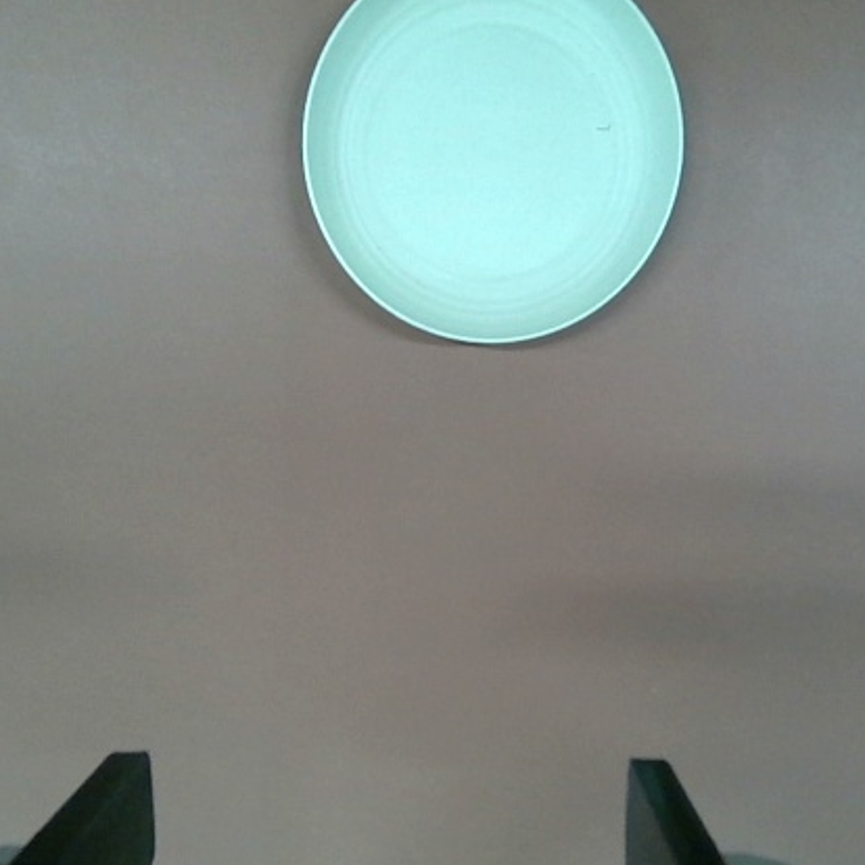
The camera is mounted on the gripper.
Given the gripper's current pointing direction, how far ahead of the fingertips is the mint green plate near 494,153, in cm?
36.3
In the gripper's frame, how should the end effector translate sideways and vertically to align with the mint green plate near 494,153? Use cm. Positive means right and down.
+4.1, -22.2
